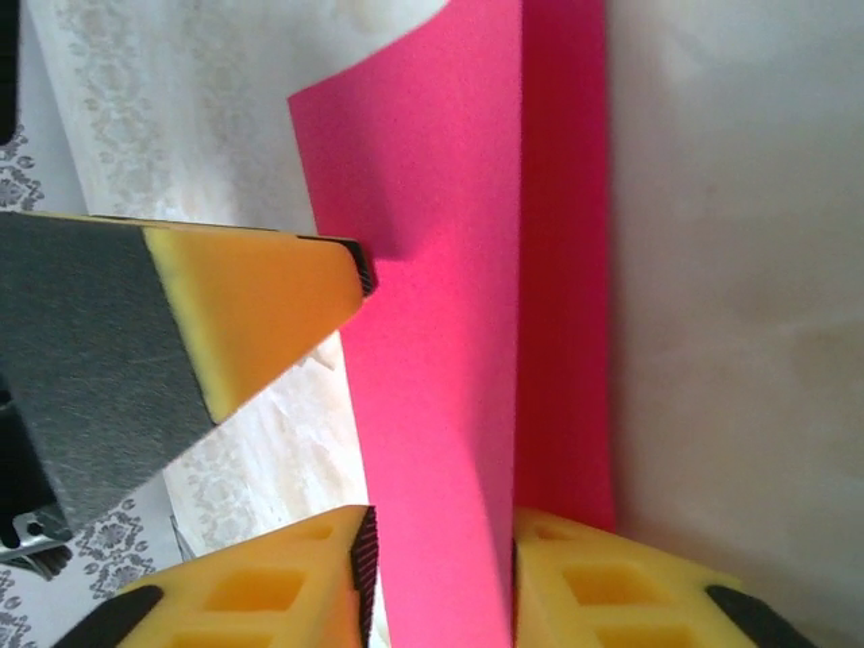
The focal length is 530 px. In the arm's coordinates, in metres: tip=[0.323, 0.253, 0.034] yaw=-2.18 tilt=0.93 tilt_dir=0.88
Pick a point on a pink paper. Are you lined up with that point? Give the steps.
Pink paper: pixel (409, 135)
Spot straight below the gripper: (511, 488)
Offset right in the image: about -0.036 m
Offset up in the image: about 0.064 m
Image right, in the arm's axes = (cos(yaw), sin(yaw)) = (cos(-2.18), sin(-2.18)) = (-0.572, -0.820)
Image up, in the arm's axes = (-sin(yaw), cos(yaw)) = (0.820, -0.572)
Move = offset right * image right + offset up * image up = -0.036 * (-0.572, -0.820) + 0.064 * (0.820, -0.572) = (0.073, -0.007) m
Target = tip + move = (0.323, 0.253) + (0.073, -0.007) = (0.396, 0.246) m
Distance to move = sqrt(0.073^2 + (-0.007)^2) = 0.073 m
Lined up (within 0.02 m)? 0.073 >= 0.02, so no
